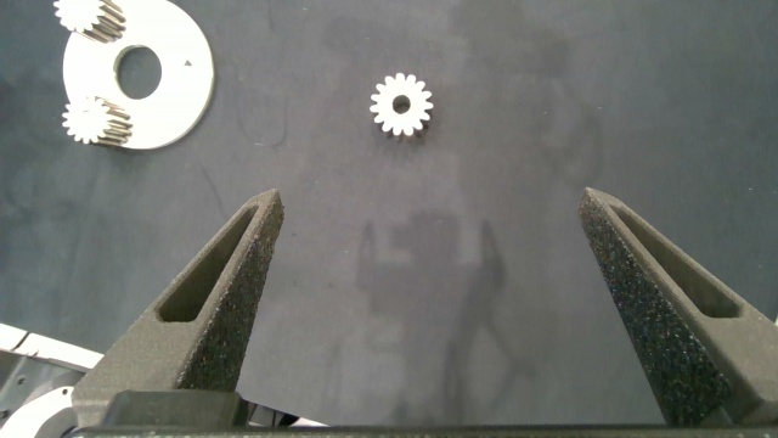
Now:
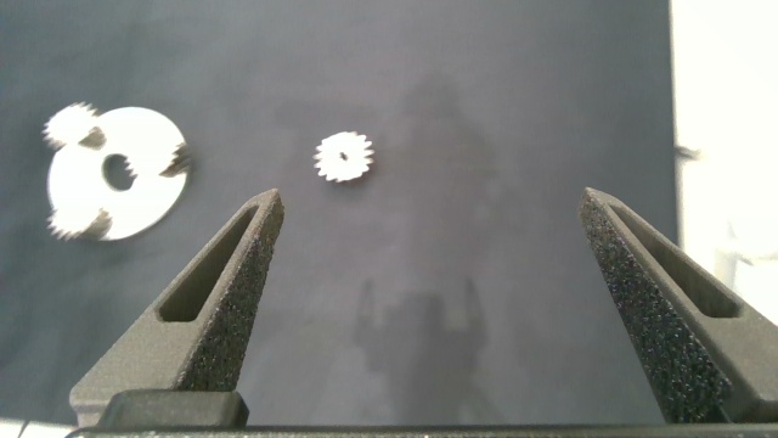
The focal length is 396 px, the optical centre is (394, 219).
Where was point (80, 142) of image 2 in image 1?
[92, 31]
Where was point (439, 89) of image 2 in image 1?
[535, 33]
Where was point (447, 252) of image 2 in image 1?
[501, 238]
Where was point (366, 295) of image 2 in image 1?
[399, 268]
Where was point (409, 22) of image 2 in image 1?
out of view
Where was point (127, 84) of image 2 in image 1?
out of view
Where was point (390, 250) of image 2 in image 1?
[436, 223]
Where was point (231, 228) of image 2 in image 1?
on the gripper
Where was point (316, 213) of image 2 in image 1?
[357, 164]
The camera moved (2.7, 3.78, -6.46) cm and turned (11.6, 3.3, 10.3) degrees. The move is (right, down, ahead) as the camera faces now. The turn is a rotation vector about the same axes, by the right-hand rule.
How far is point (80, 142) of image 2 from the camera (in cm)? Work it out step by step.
Same point in image 1: (92, 31)
Lens distortion: small
With the camera's turn undone = (92, 31) rotated by (-11.6, -3.3, -10.3) degrees = (52, 172)
Parallax in y = 172 − 142 = 30 px
Pixels from centre = 172 − 219 = -47 px
Depth = (focal length × move down − pixels from centre × move ahead) ÷ parallax = (396 × 3.78 − (-47) × (-6.46)) ÷ 30 = (1496.88 − 303.62) ÷ 30 = 1193.26 ÷ 30 = 39.8 cm
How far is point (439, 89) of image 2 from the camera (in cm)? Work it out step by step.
Same point in image 1: (535, 33)
Lens distortion: small
With the camera's turn undone = (535, 33) rotated by (-11.6, -3.3, -10.3) degrees = (475, 107)
Parallax in x = 475 − 439 = 36 px
Pixels from centre = 475 − 394 = 81 px
Depth = (focal length × move right − pixels from centre × move ahead) ÷ parallax = (396 × 2.7 − 81 × (-6.46)) ÷ 36 = (1069.2 − (-523.26)) ÷ 36 = 1592.46 ÷ 36 = 44.2 cm
